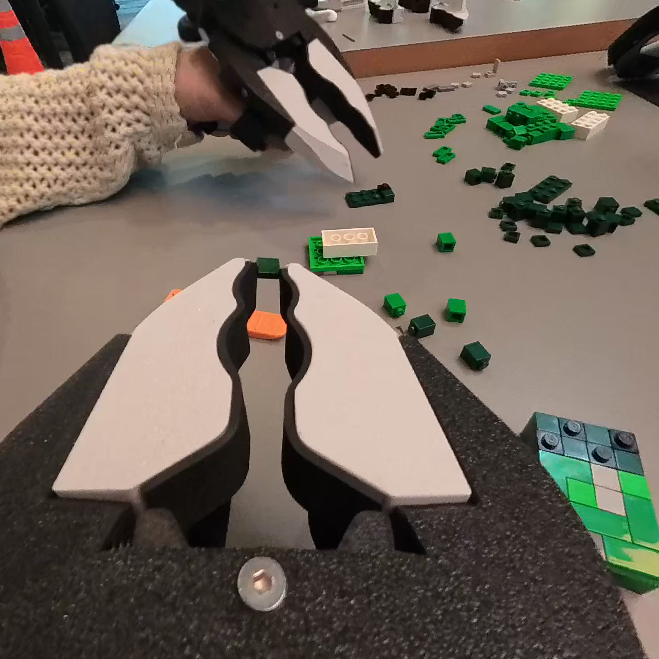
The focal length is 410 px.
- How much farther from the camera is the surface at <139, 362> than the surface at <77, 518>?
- Around 0.025 m
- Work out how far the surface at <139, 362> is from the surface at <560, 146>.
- Around 0.390 m
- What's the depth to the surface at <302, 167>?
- Around 0.342 m
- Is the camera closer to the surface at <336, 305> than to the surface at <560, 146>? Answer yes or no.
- Yes
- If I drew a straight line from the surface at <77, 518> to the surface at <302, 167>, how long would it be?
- Around 0.330 m
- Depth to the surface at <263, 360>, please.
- Around 0.211 m
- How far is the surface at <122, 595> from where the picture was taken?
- Around 0.047 m
